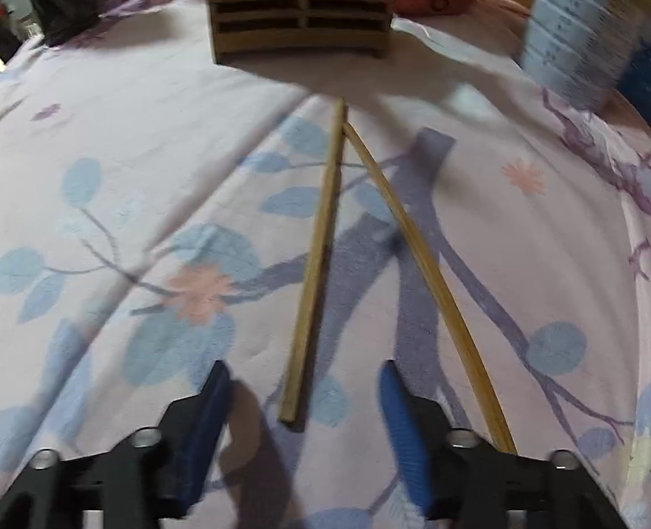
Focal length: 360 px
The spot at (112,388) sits 12 centimetres from the camera.
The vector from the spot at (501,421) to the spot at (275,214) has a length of 13 centimetres.
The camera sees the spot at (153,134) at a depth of 19 centimetres.
